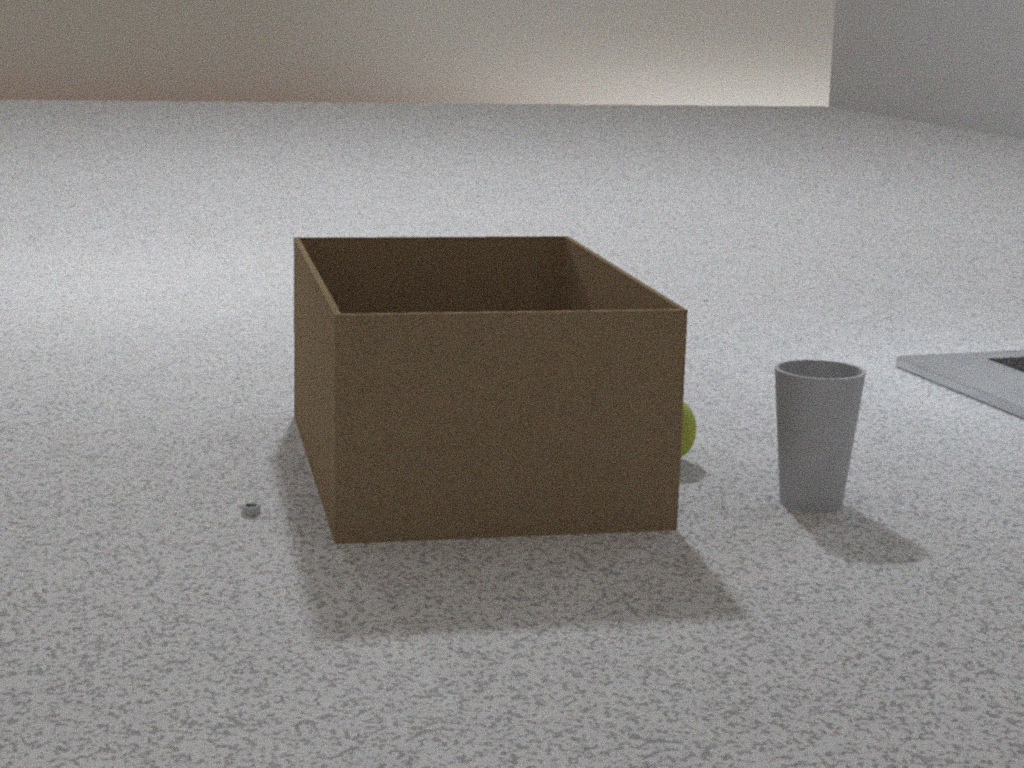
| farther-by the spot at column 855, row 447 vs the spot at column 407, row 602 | 0.42 m |
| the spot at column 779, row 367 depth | 1.35 m |
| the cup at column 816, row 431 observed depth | 1.32 m |
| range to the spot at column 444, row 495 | 1.25 m |
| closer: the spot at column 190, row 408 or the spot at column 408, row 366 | The spot at column 408, row 366 |
